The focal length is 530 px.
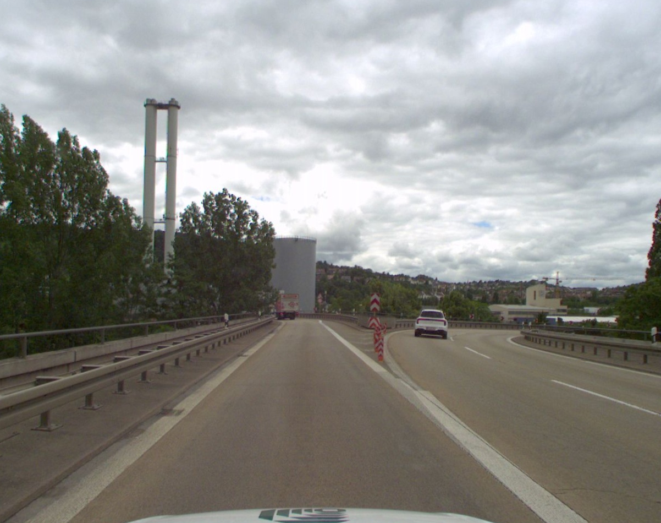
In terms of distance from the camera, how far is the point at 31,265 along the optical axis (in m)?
39.6

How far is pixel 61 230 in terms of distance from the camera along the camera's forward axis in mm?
46011

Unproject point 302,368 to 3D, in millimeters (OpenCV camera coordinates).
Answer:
(-744, 2663, 13178)

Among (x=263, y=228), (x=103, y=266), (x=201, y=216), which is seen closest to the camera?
(x=103, y=266)

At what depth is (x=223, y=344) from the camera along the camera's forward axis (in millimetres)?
19984

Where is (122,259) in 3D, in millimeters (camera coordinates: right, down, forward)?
(-16464, -109, 41046)

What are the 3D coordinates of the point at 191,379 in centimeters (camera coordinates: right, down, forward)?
(-285, 237, 1053)

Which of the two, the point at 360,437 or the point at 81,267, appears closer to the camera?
the point at 360,437

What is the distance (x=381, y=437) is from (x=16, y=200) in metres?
40.3

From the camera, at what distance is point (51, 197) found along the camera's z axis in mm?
43215

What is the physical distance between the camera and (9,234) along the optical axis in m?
39.9

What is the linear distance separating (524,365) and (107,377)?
41.8ft

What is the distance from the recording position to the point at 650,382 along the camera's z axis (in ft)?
42.6

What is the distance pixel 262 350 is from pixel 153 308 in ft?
87.9

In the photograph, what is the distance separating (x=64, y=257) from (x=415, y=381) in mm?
44928

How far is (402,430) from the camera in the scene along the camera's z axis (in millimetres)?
6556

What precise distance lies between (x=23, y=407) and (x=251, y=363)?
9571 mm

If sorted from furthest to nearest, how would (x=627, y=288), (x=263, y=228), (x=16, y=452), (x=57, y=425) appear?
(x=627, y=288) → (x=263, y=228) → (x=57, y=425) → (x=16, y=452)

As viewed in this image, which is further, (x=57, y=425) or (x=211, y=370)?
(x=211, y=370)

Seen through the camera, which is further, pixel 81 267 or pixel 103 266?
pixel 81 267

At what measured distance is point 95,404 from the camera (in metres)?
7.33

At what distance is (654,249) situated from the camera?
6199 cm

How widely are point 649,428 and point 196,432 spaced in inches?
234
